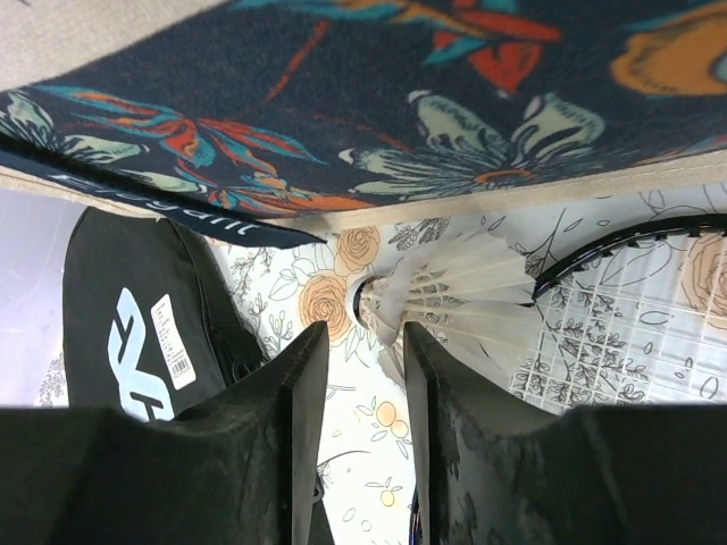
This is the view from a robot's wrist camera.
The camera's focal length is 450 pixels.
1. Going by depth from the camera, is point (76, 296) the nearer one relative to point (223, 106)? Yes or no?
no
2. How far apart are point (66, 316) and point (189, 404) in real space, point to point? [inches]
7.4 inches
3. How far do you reckon point (223, 106) is from point (234, 49)? [inches]
0.9 inches
4. Tell me the distance between the camera and point (234, 49). [inches]
2.7 inches
5. Compare the depth of point (189, 404) and point (636, 330); which is closer to the camera?
point (636, 330)
6. Between point (563, 240) and point (66, 316), what's closest to the camera?
point (563, 240)
7. Point (563, 240) and point (76, 296): distance? [inches]
15.2 inches
